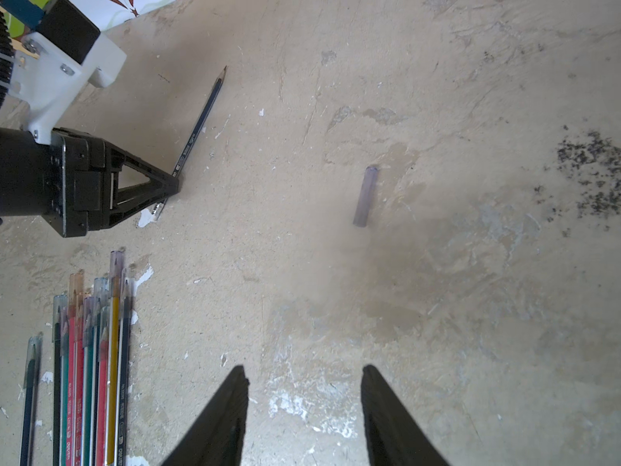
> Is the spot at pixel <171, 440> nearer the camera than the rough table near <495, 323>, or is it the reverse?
The rough table near <495, 323>
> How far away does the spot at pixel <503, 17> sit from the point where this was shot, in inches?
8.9 in
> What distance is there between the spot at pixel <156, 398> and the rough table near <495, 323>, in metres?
0.268 m
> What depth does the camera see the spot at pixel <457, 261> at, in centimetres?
18.6 cm
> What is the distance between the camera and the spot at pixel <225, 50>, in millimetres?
318 mm
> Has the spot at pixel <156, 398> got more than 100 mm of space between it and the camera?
Yes
